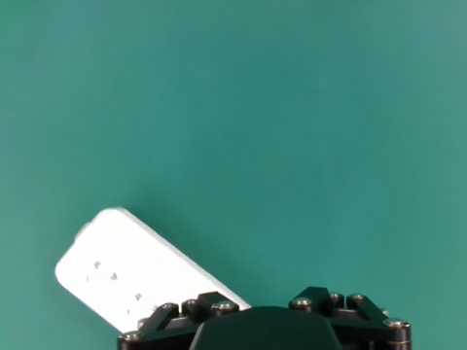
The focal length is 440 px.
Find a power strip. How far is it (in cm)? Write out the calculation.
Pixel: (123, 270)
Edge pixels: (118, 329), (178, 251)
Apparent size = sqrt((178 - 118)^2 + (329 - 251)^2) = 98 px
Physical size ≈ 7.8 cm
Distance = focal length * physical size / apparent size = 440 * 7.8 / 98 = 35.0 cm
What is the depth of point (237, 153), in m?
0.38
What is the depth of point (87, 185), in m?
0.38
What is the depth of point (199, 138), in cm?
38.0
